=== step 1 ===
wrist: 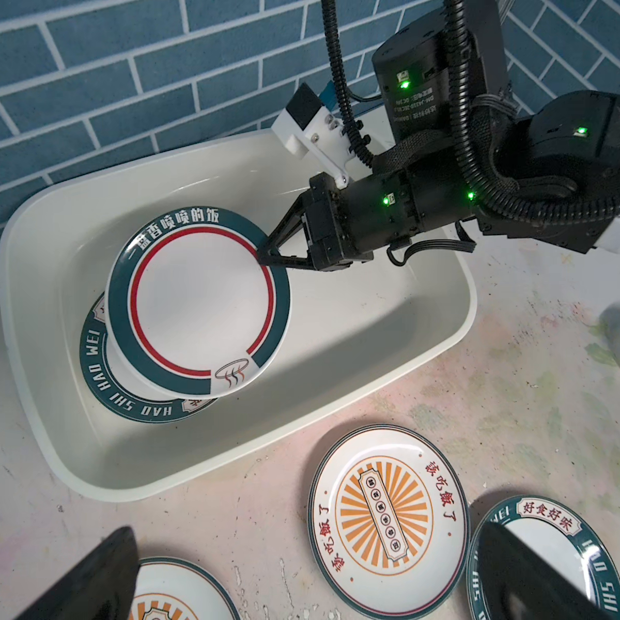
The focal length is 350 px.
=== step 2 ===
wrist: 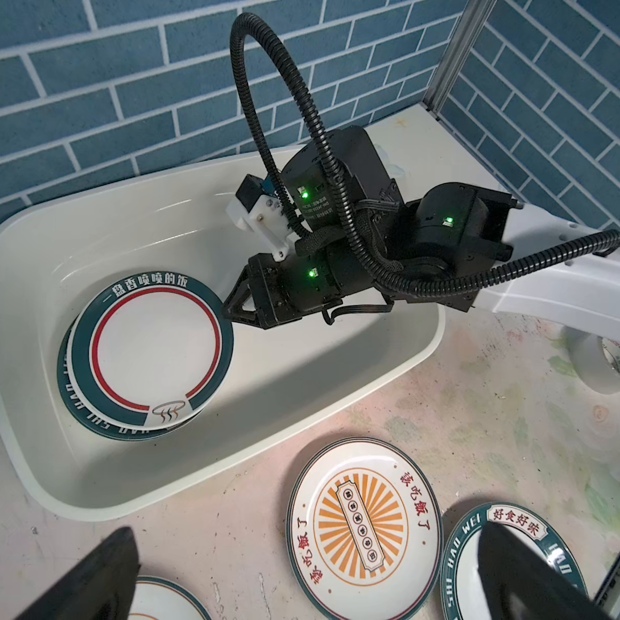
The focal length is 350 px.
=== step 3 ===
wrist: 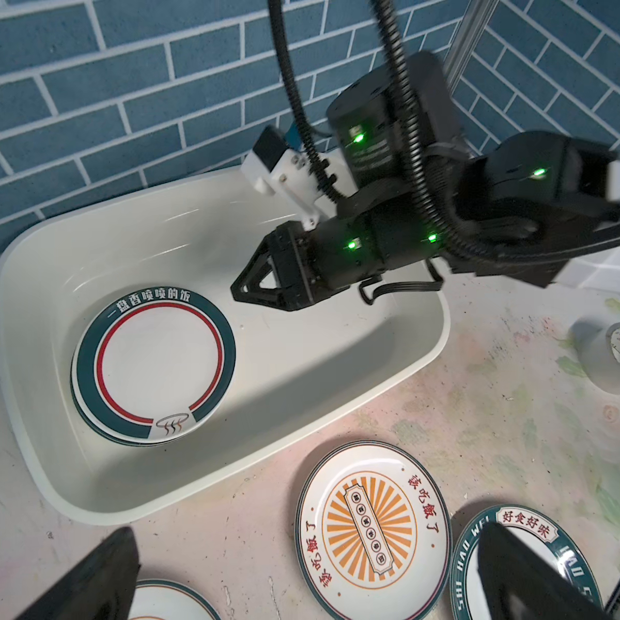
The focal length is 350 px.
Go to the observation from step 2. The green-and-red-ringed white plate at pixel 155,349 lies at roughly 42.3 cm from the camera.
